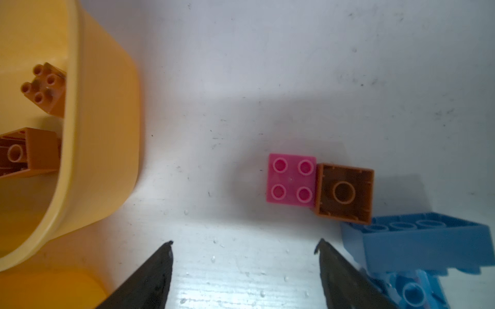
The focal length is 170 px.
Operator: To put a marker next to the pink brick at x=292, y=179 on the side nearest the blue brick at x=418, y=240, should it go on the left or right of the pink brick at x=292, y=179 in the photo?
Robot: right
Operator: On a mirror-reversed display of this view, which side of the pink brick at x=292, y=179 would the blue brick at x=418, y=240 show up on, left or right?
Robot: left
